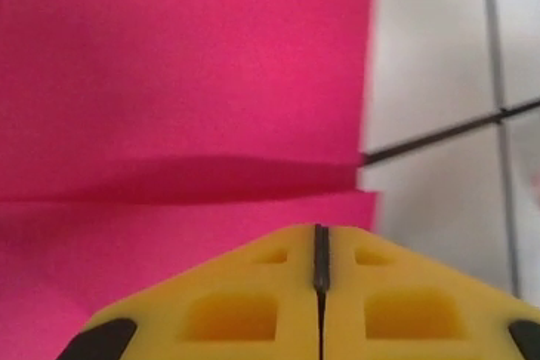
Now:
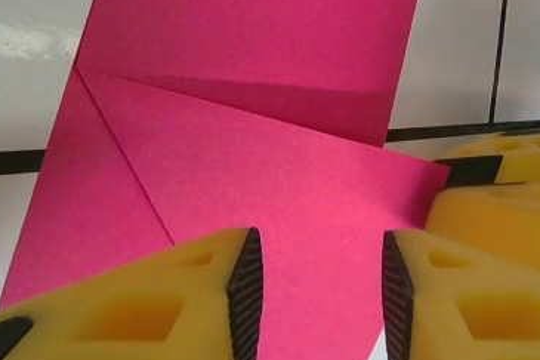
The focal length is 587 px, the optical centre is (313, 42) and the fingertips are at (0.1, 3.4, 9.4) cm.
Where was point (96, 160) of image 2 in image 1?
[11, 290]
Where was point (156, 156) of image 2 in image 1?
[83, 266]
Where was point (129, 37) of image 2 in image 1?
[25, 152]
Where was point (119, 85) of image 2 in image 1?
[23, 208]
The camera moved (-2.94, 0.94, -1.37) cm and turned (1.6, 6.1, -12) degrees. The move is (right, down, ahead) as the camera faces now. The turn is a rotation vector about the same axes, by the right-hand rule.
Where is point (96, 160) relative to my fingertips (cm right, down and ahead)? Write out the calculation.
Match in image 1: (11, 290)
Lens distortion: small
With the camera's turn undone = (11, 290) rotated by (-1.6, -6.1, 12) degrees = (-129, 246)
Disparity in x = -129 - 96 = -225 px
Pixels from centre = -129 - 313 = -442 px
Depth = (focal length × move right - pixels from centre × move ahead) / disparity = (587 × (-2.94) - (-442) × (-1.37)) / (-225) = (-1725.78 - 605.54) / (-225) = -2331.32 / (-225) = 10.4 cm
Right of the camera = (x - centre x) × depth / focal length = (96 - 313) × 10.4 / 587 = -3.8 cm
Down from the camera = (y - centre y) × depth / focal length = (160 - 42) × 10.4 / 587 = 2.1 cm
From the fingertips = (right, down, depth) - fingertips = (-3.8, 2.1, 10.4) - (0.1, 3.4, 9.4) = (-3.9, -1.3, 1.0) cm
Would closing now pinch that exact spot? maybe
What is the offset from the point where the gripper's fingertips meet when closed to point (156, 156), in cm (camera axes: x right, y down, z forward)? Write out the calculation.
Match in image 1: (83, 266)
Lens distortion: small
With the camera's turn undone = (83, 266) rotated by (-1.6, -6.1, 12) degrees = (-42, 234)
Disparity in x = -42 - 156 = -198 px
Pixels from centre = -42 - 313 = -355 px
Depth = (focal length × move right - pixels from centre × move ahead) / disparity = (587 × (-2.94) - (-355) × (-1.37)) / (-198) = (-1725.78 - 486.35) / (-198) = -2212.13 / (-198) = 11.2 cm
Right of the camera = (x - centre x) × depth / focal length = (156 - 313) × 11.2 / 587 = -3.0 cm
Down from the camera = (y - centre y) × depth / focal length = (156 - 42) × 11.2 / 587 = 2.2 cm
From the fingertips = (right, down, depth) - fingertips = (-3.0, 2.2, 11.2) - (0.1, 3.4, 9.4) = (-3.1, -1.2, 1.8) cm
Would closing now pinch that exact spot? no
